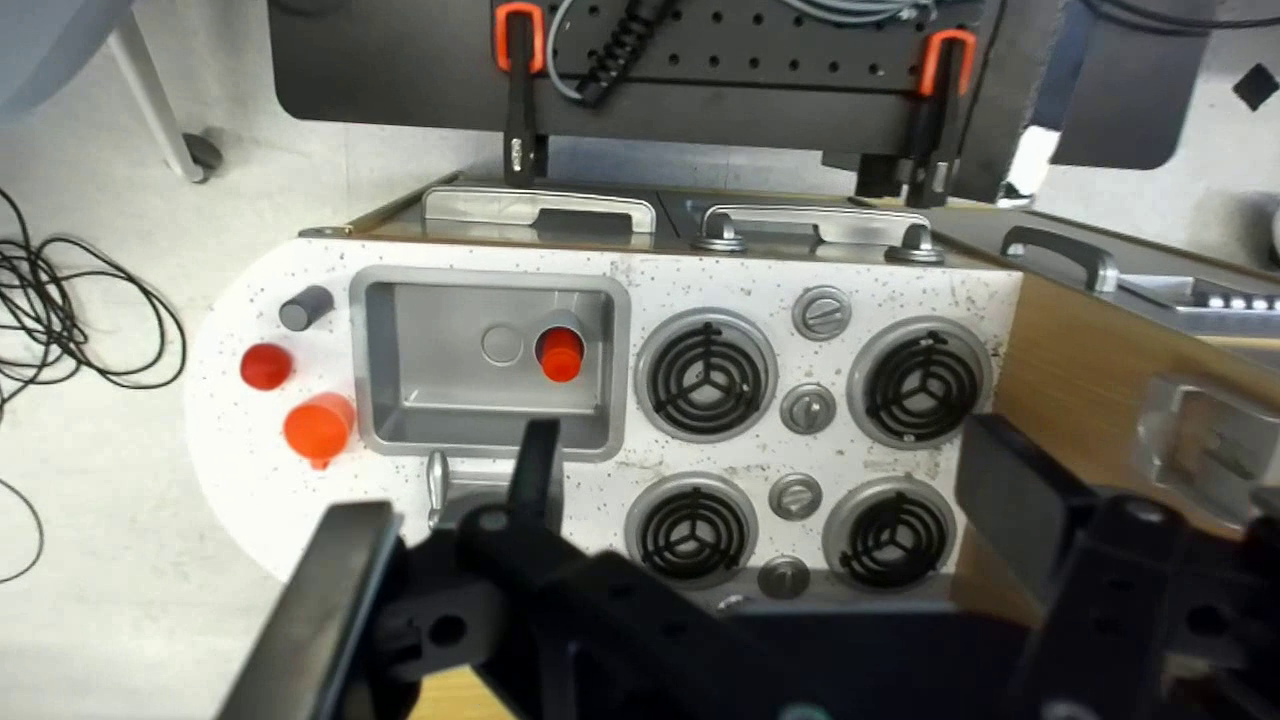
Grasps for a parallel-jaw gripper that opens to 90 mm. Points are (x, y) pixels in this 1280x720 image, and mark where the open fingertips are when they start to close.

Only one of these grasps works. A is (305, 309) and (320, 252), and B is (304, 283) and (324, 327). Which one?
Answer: B

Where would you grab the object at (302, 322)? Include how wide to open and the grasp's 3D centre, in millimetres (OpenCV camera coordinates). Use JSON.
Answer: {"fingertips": [[292, 284], [326, 330]], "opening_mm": 47, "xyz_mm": [-282, -45, 628]}

